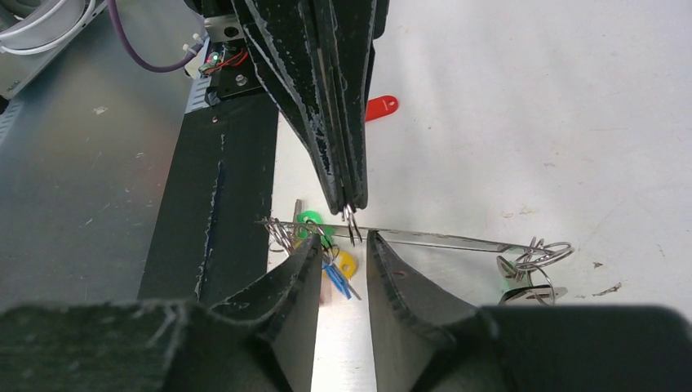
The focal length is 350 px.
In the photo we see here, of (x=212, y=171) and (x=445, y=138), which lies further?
(x=212, y=171)

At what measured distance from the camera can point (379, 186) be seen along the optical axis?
293 mm

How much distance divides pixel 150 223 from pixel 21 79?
437 mm

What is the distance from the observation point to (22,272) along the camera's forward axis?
37.3cm

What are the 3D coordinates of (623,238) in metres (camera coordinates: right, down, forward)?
(0.175, 0.025, 0.221)

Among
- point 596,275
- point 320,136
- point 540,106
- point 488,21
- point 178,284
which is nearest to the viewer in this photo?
point 320,136

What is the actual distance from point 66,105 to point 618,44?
0.678 meters

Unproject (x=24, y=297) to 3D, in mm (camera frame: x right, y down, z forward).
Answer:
(-326, 100, 354)

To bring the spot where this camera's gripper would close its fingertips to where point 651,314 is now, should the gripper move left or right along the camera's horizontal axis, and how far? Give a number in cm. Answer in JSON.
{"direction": "right", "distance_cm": 3.1}

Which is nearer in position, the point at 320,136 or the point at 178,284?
the point at 320,136

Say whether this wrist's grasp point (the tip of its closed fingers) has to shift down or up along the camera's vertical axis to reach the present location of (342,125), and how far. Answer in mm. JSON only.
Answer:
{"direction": "up", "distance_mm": 41}

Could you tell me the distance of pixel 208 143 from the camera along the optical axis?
1.251 feet

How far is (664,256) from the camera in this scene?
210 mm

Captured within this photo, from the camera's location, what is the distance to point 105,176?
0.409 metres

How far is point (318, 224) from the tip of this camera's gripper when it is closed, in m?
0.136

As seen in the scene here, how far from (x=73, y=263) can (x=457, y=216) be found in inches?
14.89

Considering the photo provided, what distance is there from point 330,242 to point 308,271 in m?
0.177

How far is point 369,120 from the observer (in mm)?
328

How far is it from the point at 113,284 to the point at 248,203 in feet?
0.491

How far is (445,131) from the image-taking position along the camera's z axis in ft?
0.979

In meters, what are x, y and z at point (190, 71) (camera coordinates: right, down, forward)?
(-0.207, -0.169, 0.465)

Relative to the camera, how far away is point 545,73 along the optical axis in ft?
0.975

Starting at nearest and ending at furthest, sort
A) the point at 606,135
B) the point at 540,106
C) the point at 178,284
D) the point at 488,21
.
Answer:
the point at 606,135 → the point at 540,106 → the point at 178,284 → the point at 488,21

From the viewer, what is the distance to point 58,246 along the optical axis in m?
0.376

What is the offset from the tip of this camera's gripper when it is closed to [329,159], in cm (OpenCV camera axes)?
(-0.4, -3.1, -3.3)

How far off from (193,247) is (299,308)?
0.278 meters

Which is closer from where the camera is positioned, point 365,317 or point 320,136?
point 320,136
